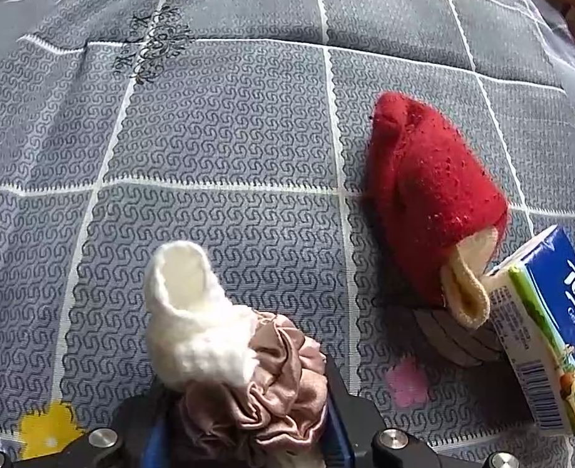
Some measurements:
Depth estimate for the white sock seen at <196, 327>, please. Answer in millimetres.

86 millimetres.

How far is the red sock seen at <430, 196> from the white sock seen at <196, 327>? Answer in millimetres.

90 millimetres.

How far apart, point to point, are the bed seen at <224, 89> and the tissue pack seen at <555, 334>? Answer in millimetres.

185 millimetres.

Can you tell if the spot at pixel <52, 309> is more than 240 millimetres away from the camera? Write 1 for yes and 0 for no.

0

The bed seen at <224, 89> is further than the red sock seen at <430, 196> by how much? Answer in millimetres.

59 millimetres.

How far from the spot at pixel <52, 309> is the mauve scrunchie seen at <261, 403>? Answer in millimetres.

93 millimetres.

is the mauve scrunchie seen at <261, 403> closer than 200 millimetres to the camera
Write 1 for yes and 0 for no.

1

